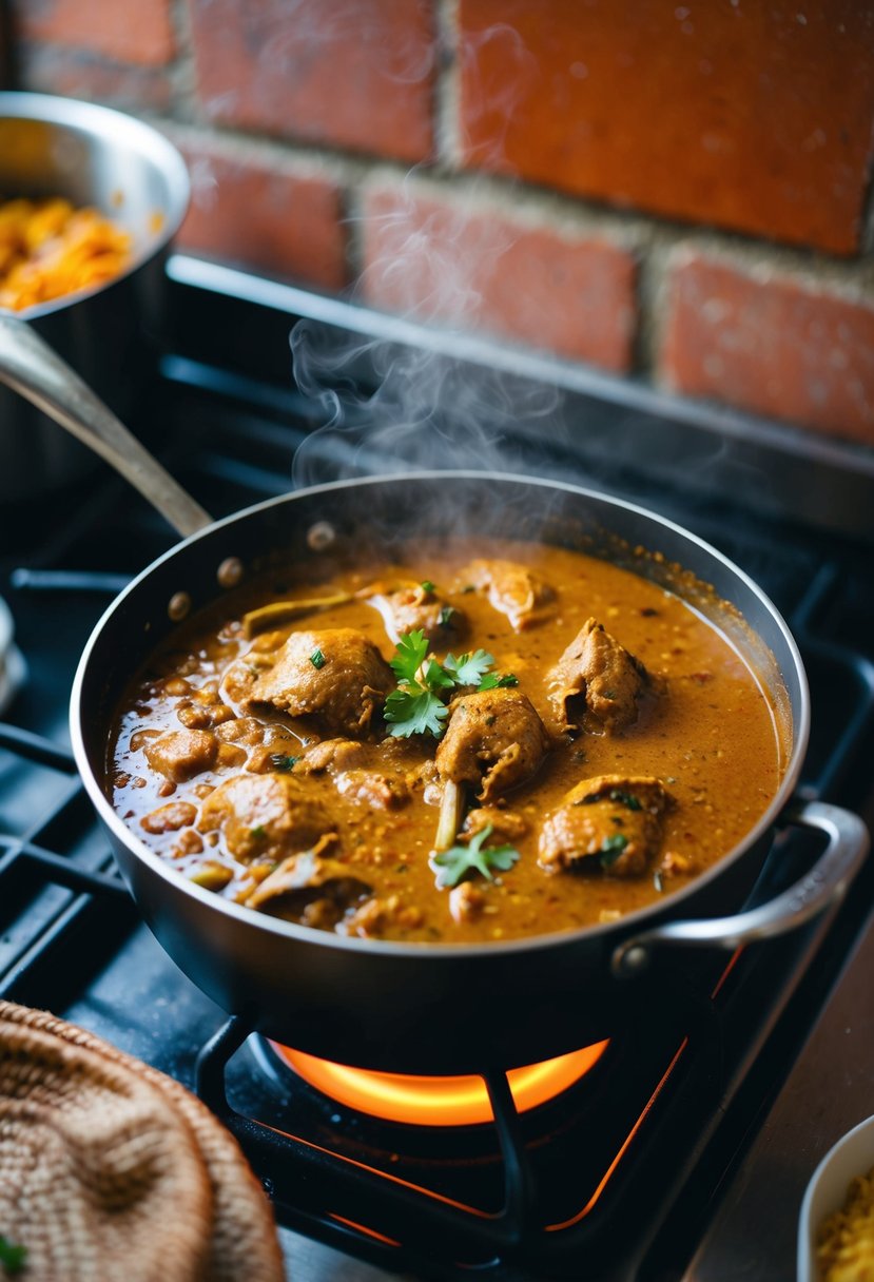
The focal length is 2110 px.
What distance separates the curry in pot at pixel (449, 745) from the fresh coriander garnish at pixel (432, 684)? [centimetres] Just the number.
4.0
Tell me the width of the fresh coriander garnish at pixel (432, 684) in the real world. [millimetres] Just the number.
44
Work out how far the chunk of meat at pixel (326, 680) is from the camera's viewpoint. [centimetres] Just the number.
88.7
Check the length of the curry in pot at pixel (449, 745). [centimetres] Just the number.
28.0
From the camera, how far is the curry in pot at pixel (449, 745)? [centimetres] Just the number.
86.5
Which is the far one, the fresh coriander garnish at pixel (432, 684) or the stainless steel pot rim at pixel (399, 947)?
fresh coriander garnish
